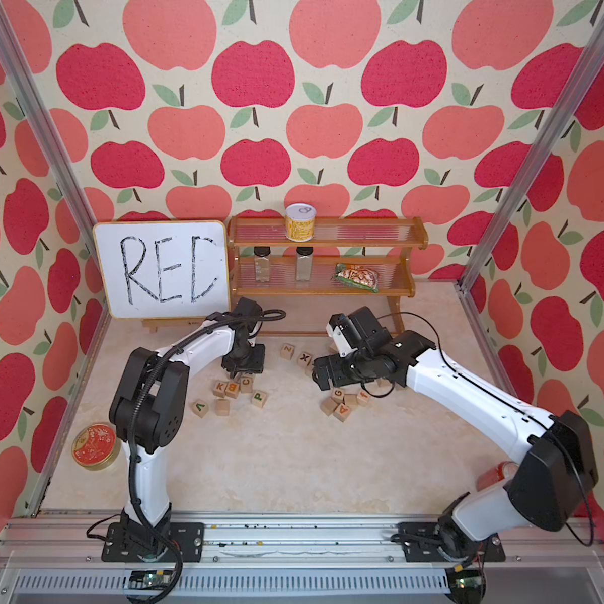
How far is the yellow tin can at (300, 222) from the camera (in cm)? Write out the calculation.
Physical span ≈ 9.9 cm
Edges: (300, 202), (300, 242)
Apparent span = 242 - 202 = 40 px
Focal length ≈ 370 px
Distance = focal length * physical span / apparent span = 370 * 9.9 / 40 = 91.6 cm
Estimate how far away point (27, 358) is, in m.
0.836
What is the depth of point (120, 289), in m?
1.028
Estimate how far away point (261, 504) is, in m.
0.806
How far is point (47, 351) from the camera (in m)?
0.907
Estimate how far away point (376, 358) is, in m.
0.605
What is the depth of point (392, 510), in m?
0.795
